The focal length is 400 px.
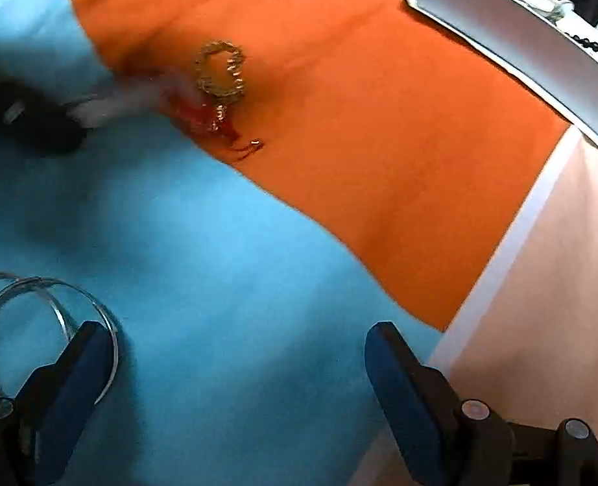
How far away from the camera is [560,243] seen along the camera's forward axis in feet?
0.487

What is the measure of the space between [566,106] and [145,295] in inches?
8.96

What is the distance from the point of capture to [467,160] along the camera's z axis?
161 mm

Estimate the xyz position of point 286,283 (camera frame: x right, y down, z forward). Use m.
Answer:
(-0.004, 0.013, 0.127)

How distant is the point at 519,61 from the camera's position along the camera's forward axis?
0.592 ft

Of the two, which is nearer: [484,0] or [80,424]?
[80,424]

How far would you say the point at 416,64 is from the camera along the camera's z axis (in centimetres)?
18.5

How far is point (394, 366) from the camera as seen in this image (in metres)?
0.097

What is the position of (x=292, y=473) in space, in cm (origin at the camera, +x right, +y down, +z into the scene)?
(0.1, 6.3, 9.6)

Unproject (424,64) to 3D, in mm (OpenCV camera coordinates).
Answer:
(68, -90, 185)

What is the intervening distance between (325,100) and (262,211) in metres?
0.066

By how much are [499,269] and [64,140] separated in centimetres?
16.8

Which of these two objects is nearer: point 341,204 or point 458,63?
point 341,204

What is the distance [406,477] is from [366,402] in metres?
0.028

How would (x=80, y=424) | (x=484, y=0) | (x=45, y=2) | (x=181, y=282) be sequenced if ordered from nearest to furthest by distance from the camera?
(x=80, y=424)
(x=181, y=282)
(x=45, y=2)
(x=484, y=0)

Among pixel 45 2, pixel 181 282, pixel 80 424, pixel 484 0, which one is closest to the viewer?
pixel 80 424

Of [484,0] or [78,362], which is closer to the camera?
[78,362]

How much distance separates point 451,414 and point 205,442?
6.3 centimetres

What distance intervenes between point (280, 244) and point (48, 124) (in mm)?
93

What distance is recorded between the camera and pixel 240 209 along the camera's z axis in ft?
0.460

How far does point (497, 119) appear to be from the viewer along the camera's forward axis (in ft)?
0.567

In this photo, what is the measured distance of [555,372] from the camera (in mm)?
125

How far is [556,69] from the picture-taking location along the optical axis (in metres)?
0.170
